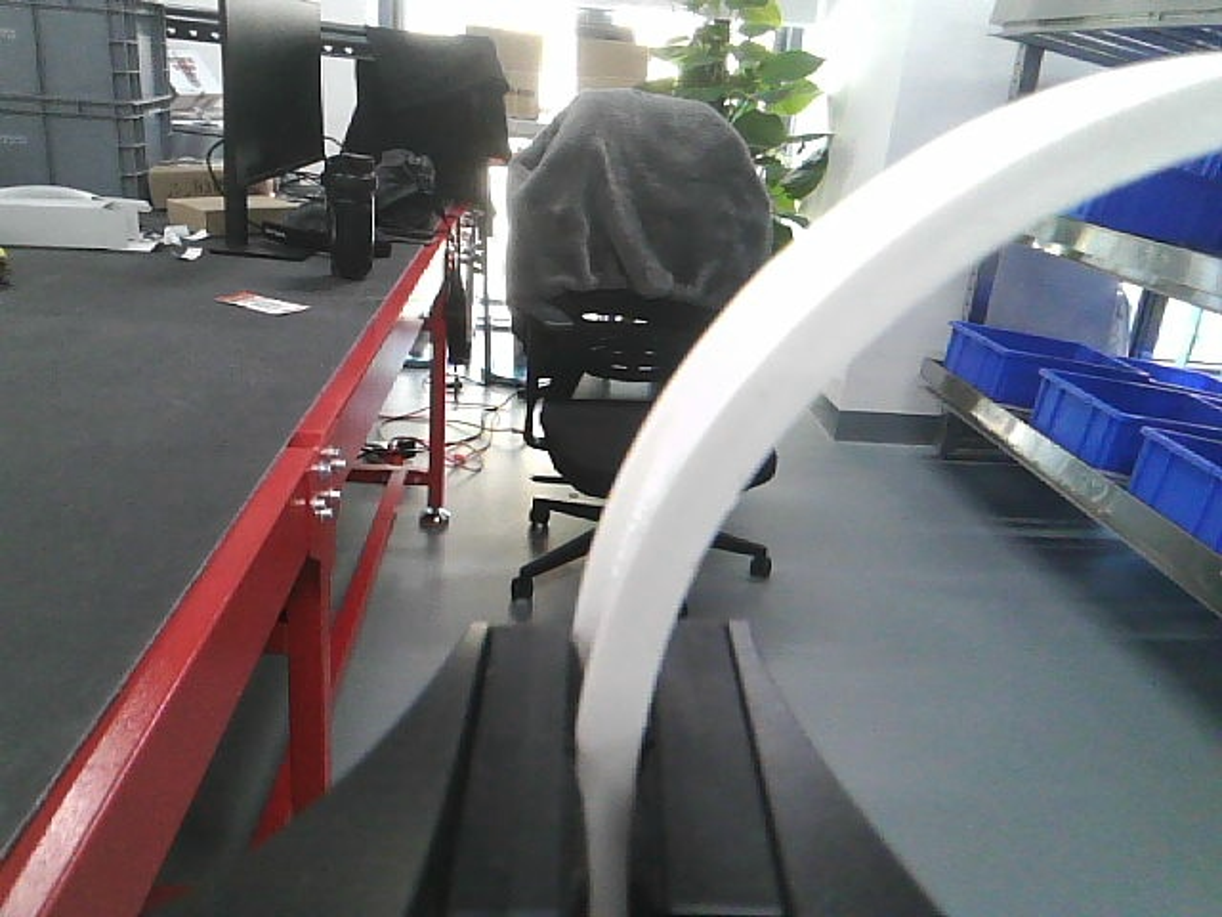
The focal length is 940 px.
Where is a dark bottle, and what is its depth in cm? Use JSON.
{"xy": [350, 180], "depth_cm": 155.3}
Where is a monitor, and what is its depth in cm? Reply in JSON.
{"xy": [270, 37], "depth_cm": 160.4}
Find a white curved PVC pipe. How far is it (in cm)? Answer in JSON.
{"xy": [1089, 134], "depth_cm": 8.0}
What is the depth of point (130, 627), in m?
0.633
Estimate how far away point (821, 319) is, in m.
0.083
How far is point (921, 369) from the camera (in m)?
3.023
